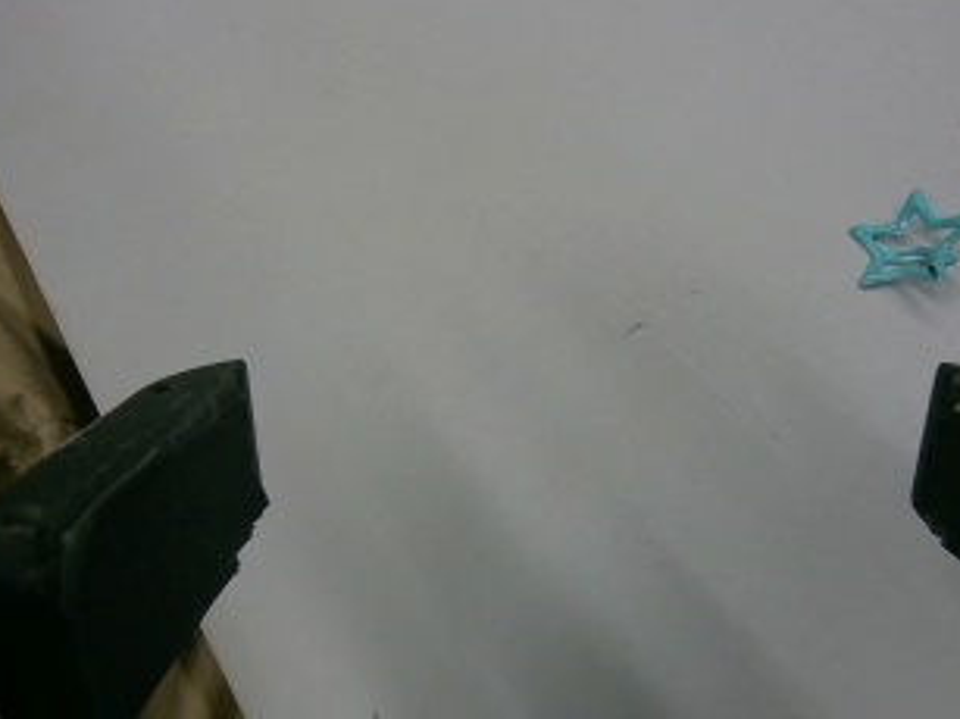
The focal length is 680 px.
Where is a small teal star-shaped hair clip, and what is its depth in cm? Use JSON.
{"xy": [899, 264], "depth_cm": 17.0}
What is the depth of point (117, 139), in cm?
24.0
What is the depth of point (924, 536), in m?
0.138
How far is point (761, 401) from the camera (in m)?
0.158
